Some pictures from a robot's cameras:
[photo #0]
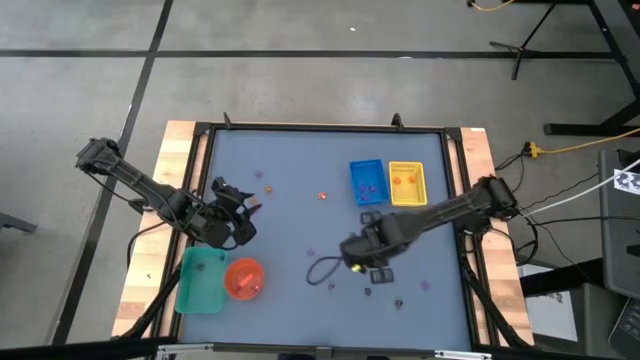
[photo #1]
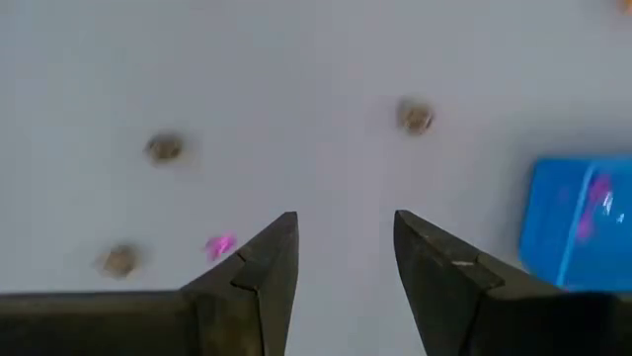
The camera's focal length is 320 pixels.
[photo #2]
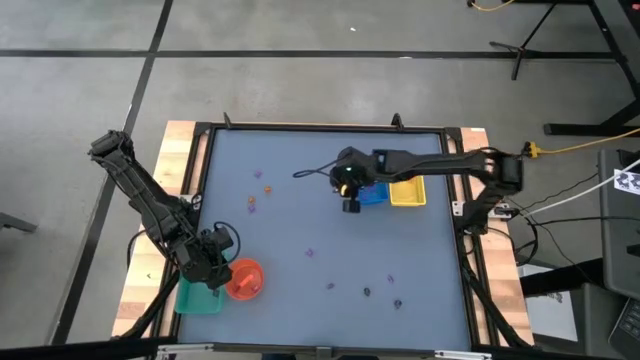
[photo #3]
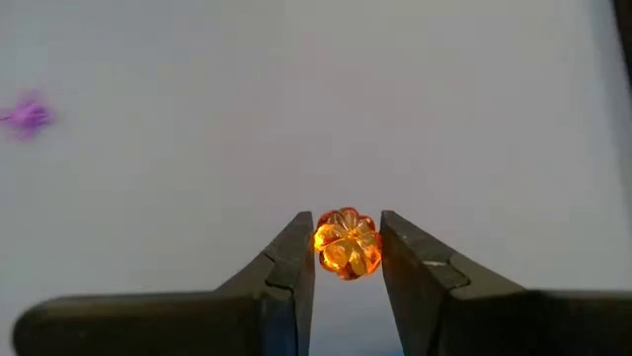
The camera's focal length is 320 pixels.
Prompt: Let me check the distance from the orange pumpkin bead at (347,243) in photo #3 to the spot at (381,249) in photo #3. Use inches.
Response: 0.4 inches

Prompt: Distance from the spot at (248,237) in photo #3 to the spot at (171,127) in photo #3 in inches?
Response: 3.5 inches

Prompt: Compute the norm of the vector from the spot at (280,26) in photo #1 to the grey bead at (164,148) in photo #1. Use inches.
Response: 4.4 inches

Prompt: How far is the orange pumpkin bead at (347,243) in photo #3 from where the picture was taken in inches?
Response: 3.7 inches

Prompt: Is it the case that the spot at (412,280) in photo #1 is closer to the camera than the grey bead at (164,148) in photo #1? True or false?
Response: True

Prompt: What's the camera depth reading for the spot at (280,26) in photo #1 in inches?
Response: 8.1 inches

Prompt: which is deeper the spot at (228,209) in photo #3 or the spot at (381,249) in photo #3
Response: The spot at (228,209) in photo #3

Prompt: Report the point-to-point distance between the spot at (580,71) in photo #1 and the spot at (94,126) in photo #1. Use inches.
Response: 13.5 inches

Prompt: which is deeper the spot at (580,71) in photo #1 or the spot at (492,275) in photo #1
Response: The spot at (580,71) in photo #1

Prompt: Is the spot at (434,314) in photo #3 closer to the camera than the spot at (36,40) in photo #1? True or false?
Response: True

